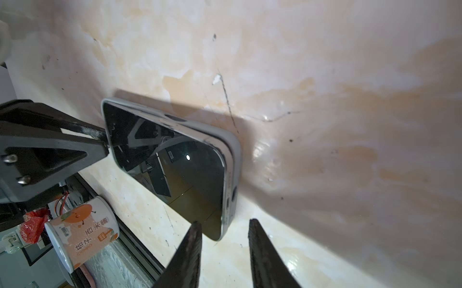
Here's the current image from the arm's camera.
**Tell the distance of the fingers tips to the phone at (x=182, y=156).**
4.8cm

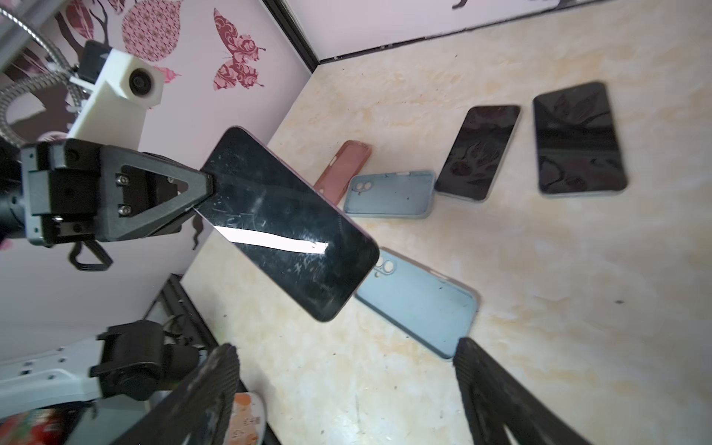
**Tell the distance of the fingers tips to the pink case at (x=349, y=160).**
42.1cm

